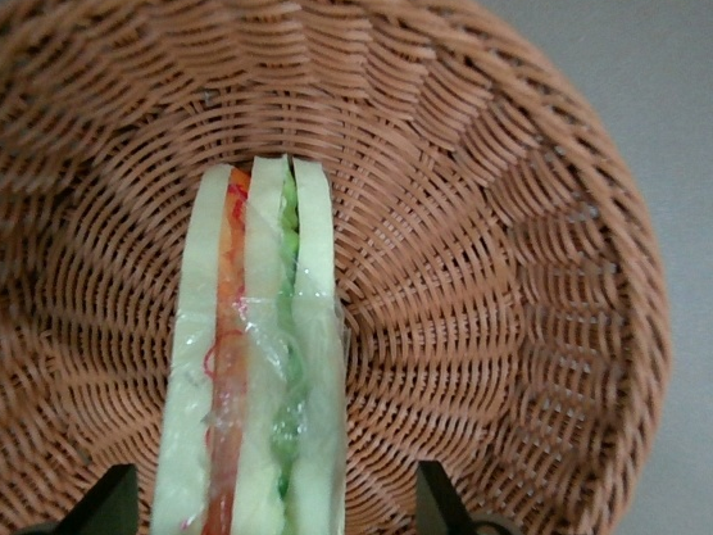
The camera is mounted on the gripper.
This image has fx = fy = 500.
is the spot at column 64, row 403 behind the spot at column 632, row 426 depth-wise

Yes.

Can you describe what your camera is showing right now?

A plastic-wrapped sandwich with orange-red and green fillings sits in a round woven brown basket on a grey surface, with dark gripper fingers at the bottom edge.

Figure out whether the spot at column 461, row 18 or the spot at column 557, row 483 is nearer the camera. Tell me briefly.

It's the spot at column 461, row 18.

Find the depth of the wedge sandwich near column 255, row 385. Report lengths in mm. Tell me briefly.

About 150 millimeters from the camera.

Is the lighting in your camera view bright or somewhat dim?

Somewhat dim

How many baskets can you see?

I can see one basket.

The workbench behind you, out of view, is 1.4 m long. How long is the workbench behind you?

1.4 m

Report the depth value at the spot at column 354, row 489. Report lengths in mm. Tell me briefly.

Somewhere near 230 millimeters.

